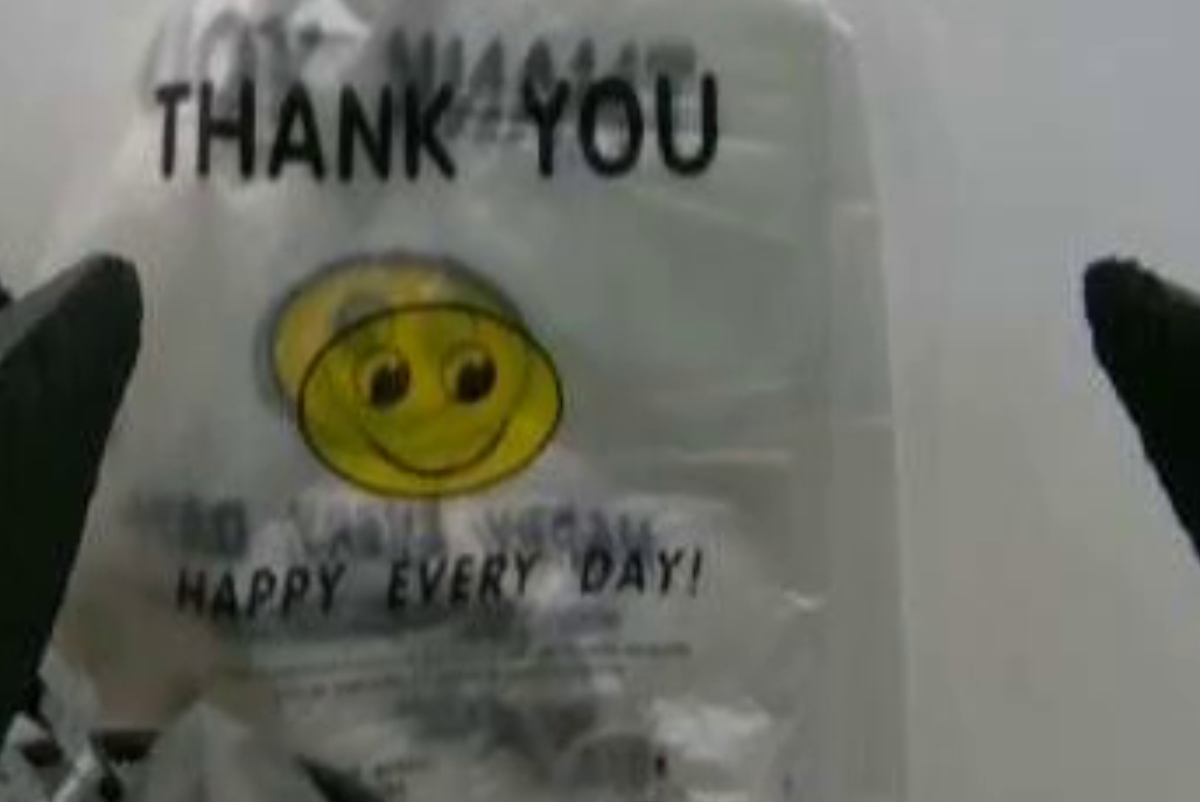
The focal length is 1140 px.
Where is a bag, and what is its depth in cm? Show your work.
Pixel: (488, 208)
Edge pixels: (71, 209), (869, 202)
Apparent size = sqrt((869 - 71)^2 + (209 - 202)^2) = 798 px
Physical size: about 31.9 cm
Depth = focal length * physical size / apparent size = 1140 * 31.9 / 798 = 45.6 cm
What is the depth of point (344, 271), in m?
0.46
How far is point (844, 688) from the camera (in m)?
0.45
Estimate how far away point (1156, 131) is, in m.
0.42
